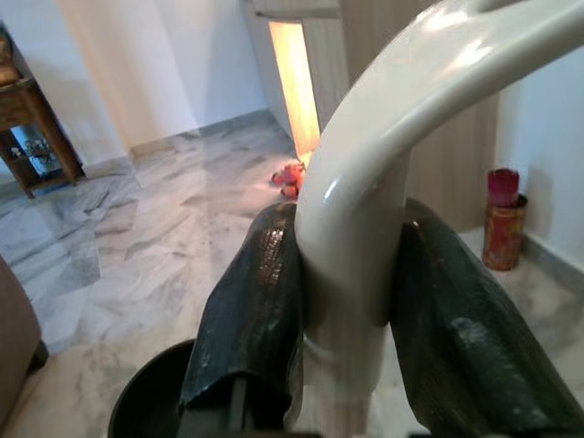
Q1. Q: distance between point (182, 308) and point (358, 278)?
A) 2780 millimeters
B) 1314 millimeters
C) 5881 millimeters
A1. B

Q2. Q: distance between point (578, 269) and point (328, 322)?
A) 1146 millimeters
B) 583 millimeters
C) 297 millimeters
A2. A

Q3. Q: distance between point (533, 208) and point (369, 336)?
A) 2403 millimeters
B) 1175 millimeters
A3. B

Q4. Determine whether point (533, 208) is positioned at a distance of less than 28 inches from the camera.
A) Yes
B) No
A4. B

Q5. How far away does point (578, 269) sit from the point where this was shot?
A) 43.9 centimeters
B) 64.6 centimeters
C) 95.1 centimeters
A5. C

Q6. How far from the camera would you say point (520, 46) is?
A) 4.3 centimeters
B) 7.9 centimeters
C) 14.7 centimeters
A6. B

